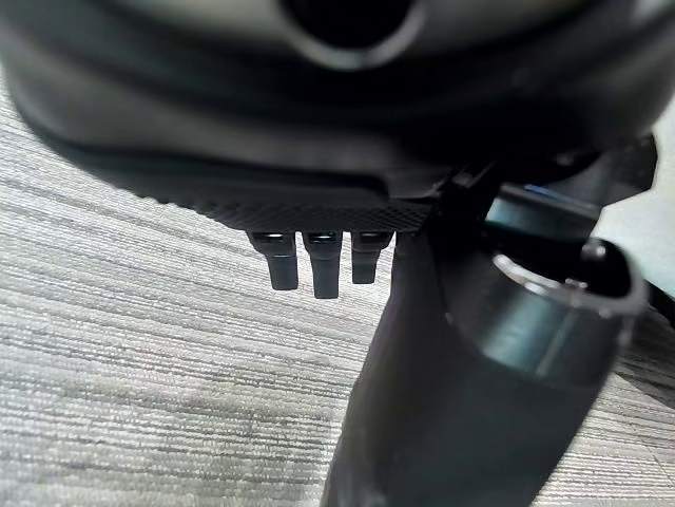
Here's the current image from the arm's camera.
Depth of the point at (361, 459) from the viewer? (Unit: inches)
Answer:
2.7 inches
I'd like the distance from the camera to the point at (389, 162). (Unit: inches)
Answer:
2.2 inches
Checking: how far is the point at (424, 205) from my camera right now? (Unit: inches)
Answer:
2.8 inches
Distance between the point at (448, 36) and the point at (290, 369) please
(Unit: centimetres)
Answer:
25.8 centimetres
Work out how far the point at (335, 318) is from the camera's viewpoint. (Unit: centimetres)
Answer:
34.2 centimetres
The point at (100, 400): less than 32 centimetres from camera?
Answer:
yes
